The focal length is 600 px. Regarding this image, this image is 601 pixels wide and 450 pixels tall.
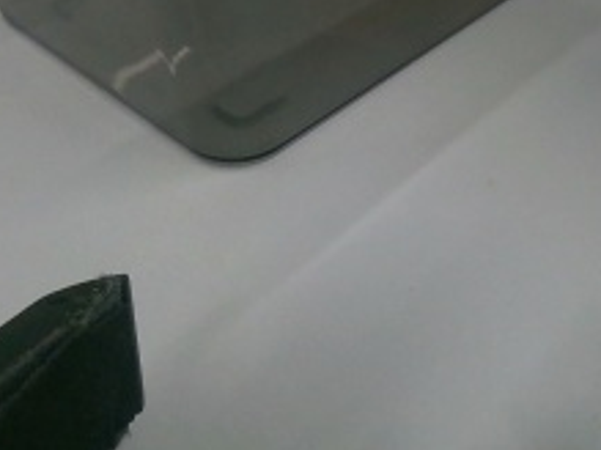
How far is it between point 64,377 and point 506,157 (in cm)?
16.8

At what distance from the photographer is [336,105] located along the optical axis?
0.224m

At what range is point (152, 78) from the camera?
0.202m

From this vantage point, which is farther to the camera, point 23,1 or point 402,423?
point 23,1

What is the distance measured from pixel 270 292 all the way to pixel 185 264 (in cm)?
2.8

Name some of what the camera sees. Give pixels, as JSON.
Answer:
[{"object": "bin", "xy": [262, 23]}]

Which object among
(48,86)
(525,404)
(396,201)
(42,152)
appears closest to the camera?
(525,404)

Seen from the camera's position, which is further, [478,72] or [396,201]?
[478,72]

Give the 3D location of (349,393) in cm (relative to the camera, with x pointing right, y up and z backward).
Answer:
(1.3, -4.3, -14.9)

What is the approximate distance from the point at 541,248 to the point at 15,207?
16.6 cm

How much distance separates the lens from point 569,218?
181 mm

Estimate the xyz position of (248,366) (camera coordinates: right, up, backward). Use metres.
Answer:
(-0.013, -0.037, -0.157)

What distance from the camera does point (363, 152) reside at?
207 mm

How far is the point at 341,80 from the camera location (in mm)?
231

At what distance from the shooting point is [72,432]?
72mm

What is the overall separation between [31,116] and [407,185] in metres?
0.140

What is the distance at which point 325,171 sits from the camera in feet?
0.665

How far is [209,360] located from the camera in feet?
0.522
